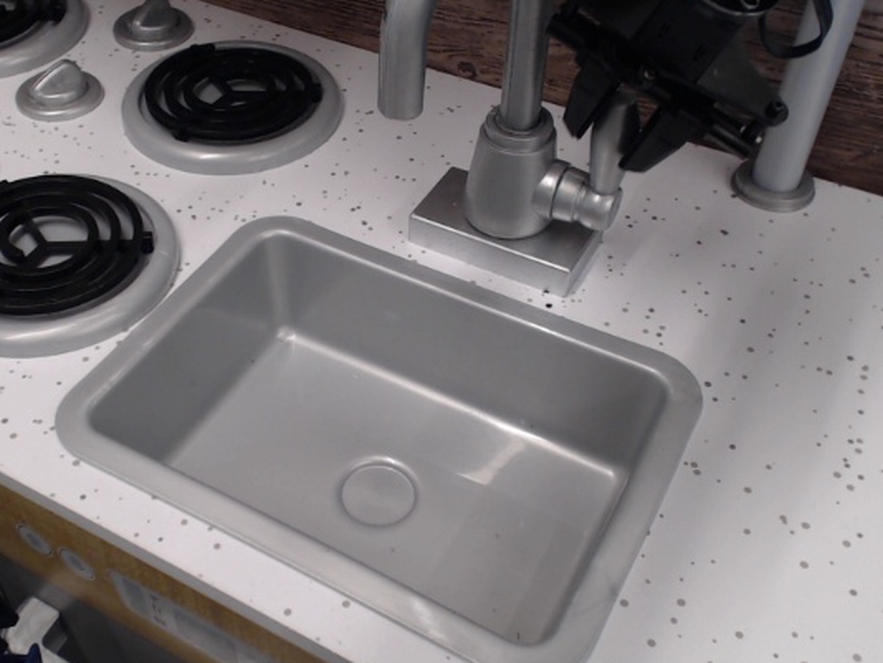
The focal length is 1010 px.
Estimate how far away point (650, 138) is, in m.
0.439
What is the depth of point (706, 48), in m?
0.387
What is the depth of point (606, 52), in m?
0.418
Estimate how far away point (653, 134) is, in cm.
43.3
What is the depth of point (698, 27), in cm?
38.2
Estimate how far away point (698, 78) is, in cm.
40.2
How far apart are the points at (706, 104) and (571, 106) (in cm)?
5.8
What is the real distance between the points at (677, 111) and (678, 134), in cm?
1.0
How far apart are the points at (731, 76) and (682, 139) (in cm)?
3.2
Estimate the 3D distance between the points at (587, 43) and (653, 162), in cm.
6.1
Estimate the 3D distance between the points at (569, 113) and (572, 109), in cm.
0.3
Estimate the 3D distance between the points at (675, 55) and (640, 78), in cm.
2.7
